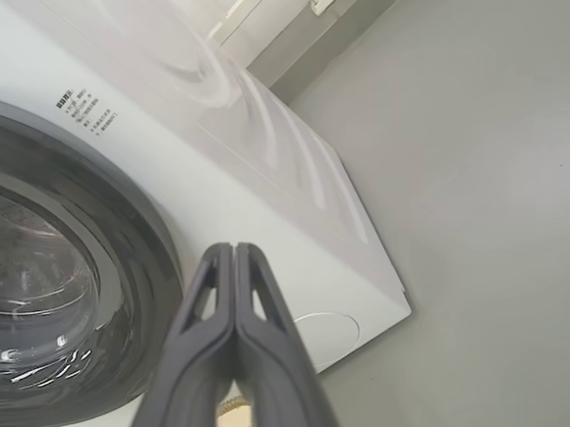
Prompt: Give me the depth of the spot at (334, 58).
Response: about 1.138 m

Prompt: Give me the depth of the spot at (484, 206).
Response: about 0.644 m

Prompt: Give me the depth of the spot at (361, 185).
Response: about 0.841 m

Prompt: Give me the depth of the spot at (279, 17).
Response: about 1.189 m

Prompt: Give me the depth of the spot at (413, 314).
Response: about 0.632 m

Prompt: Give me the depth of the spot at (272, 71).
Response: about 1.162 m

